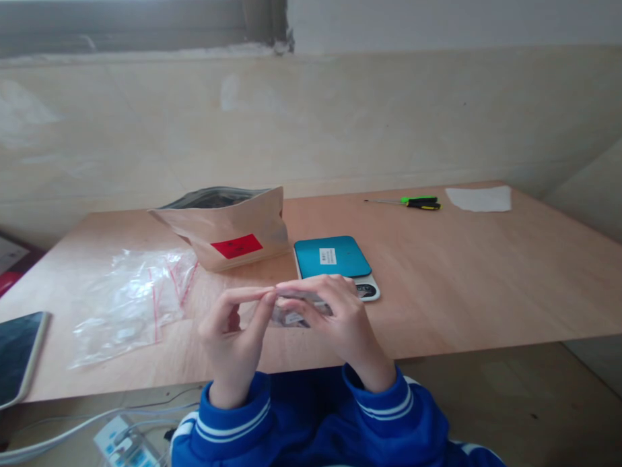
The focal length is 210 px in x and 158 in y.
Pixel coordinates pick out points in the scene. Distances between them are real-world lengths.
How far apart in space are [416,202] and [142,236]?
2.319 ft

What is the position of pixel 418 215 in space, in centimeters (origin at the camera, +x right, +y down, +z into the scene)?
(27.2, -6.2, 56.4)

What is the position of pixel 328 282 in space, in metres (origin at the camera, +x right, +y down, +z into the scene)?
(0.018, 0.065, 0.214)

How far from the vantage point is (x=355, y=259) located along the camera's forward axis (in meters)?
0.410

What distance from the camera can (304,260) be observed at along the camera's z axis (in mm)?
412

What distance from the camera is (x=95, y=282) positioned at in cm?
35.6

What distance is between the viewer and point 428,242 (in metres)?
0.486

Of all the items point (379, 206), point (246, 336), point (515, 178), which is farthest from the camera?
point (515, 178)

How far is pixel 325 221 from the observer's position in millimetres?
545

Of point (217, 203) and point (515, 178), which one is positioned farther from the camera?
point (515, 178)

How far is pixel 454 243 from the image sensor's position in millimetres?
485

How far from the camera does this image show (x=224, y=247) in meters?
0.326

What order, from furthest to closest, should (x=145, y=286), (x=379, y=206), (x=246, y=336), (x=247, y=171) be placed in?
(x=379, y=206), (x=247, y=171), (x=145, y=286), (x=246, y=336)

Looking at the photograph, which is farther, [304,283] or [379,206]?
[379,206]

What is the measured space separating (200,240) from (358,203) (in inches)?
17.28

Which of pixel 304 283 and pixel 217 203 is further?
pixel 217 203

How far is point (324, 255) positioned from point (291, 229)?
0.495ft

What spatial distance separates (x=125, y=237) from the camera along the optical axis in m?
0.502

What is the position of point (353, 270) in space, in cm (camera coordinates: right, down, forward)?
(7.6, 8.9, 38.9)

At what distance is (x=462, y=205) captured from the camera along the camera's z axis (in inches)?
23.38

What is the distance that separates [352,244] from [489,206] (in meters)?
0.425

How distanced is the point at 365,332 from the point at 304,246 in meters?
0.259

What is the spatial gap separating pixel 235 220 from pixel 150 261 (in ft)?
0.868
